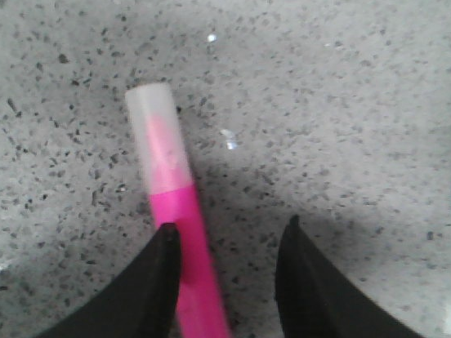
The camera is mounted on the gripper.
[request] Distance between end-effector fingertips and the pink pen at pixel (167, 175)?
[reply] Roughly 0.032 m.
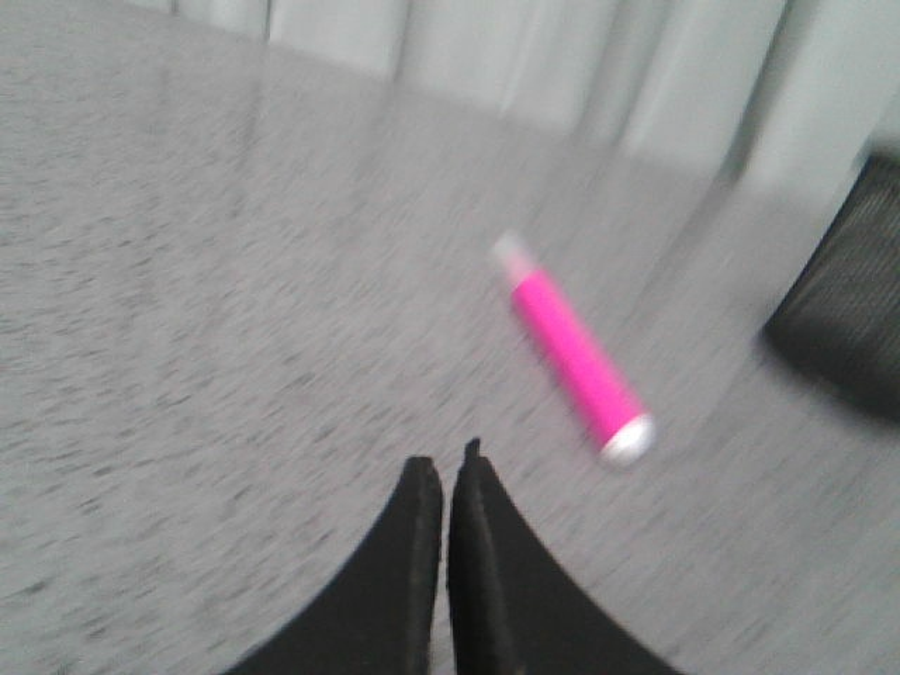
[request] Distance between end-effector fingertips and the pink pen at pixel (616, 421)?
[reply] Roughly 0.133 m.
